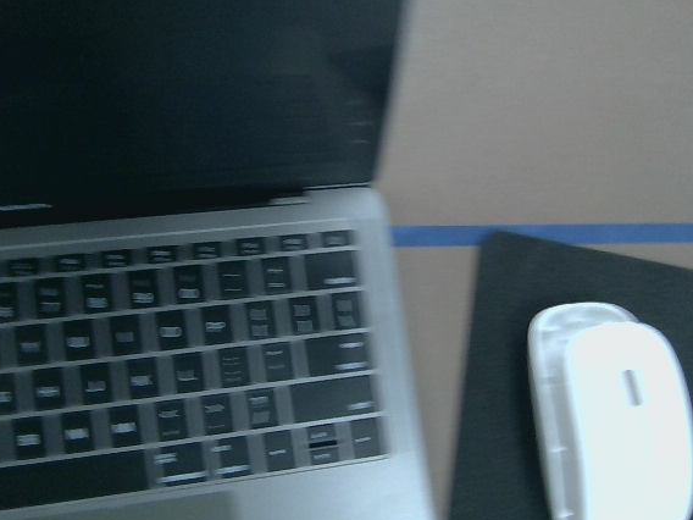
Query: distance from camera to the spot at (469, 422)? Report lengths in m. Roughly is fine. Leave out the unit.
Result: 0.26
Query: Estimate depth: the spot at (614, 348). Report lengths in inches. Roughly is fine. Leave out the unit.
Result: 10
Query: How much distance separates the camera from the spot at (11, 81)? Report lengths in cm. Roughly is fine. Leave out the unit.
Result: 15
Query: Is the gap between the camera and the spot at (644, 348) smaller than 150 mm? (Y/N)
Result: N
